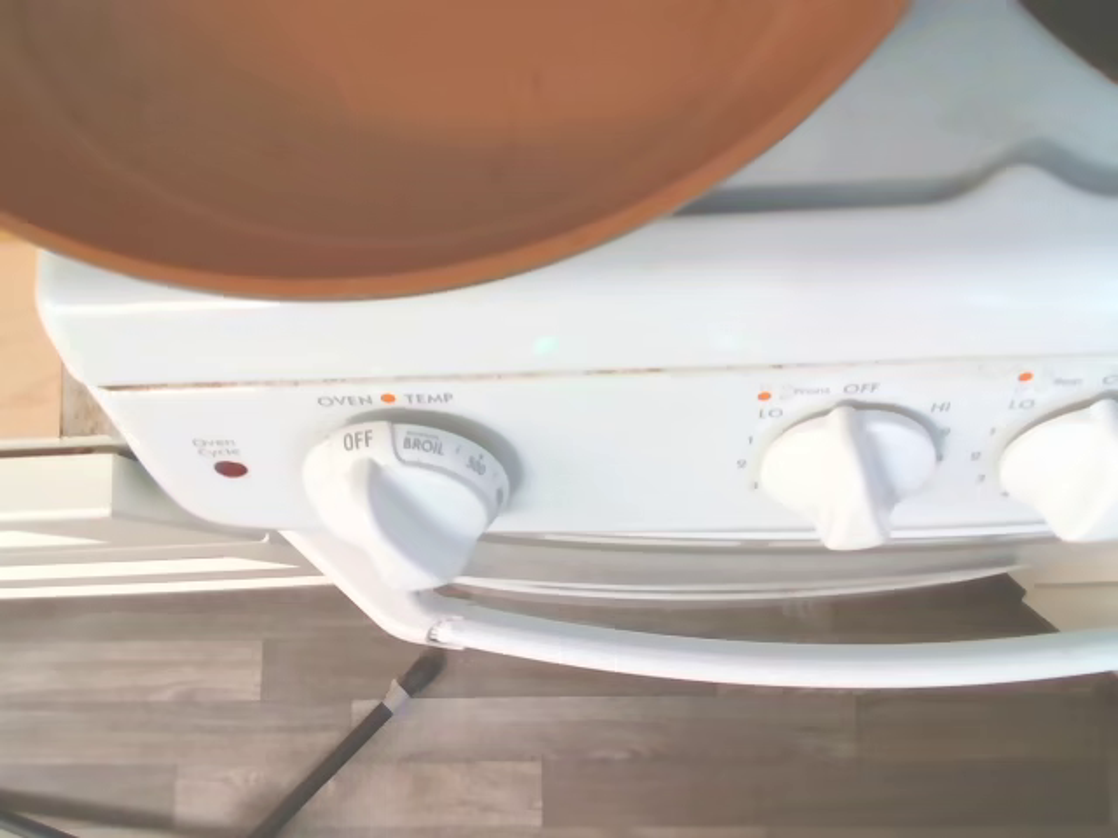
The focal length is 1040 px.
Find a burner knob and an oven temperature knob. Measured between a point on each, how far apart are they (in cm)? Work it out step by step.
Burner knob: pixel (848, 473), depth ≈ 29.6 cm
Oven temperature knob: pixel (406, 498), depth ≈ 30.3 cm
Gap in the image plane ≈ 12.6 cm
Depth gap = 30.3 - 29.6 = 0.7 cm
Distance = √(gap in the image plane² + depth gap²) = √(12.6² + 0.7²) = 12.6 cm
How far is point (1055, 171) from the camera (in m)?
0.278
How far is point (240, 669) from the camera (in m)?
1.222
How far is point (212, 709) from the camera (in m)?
1.215
